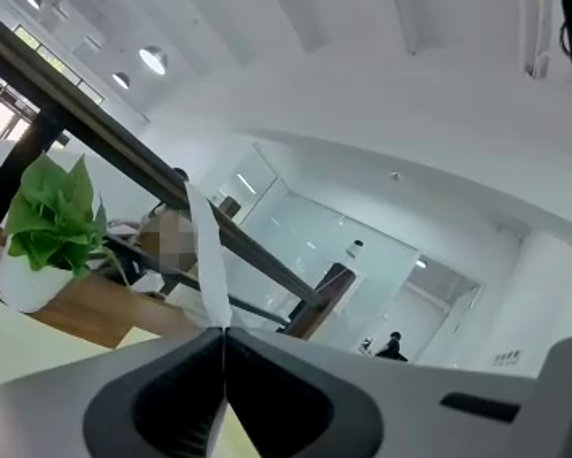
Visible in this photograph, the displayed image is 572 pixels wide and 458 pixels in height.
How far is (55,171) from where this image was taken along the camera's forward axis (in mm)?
199

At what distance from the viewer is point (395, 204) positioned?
141.40 inches

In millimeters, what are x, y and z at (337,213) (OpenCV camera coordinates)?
(831, -241, 4000)

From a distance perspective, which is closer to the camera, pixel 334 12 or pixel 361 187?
pixel 334 12

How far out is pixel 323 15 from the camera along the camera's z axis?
249.0 centimetres

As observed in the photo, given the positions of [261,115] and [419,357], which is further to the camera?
[419,357]

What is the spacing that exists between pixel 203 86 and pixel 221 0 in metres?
1.729

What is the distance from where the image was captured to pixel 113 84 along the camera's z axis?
4118 millimetres

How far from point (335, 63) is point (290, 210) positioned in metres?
2.399

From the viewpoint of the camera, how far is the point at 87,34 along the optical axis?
299.5 centimetres

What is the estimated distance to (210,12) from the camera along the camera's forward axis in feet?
9.163

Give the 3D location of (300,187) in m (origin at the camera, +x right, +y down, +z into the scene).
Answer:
(0.265, -0.716, 4.304)

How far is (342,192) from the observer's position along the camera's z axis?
13.087ft

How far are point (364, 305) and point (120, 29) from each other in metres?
6.396

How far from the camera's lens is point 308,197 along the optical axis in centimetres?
420.5

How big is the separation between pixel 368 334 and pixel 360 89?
9.551ft

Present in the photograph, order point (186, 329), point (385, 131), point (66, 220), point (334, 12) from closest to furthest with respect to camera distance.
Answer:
point (66, 220) < point (186, 329) < point (385, 131) < point (334, 12)
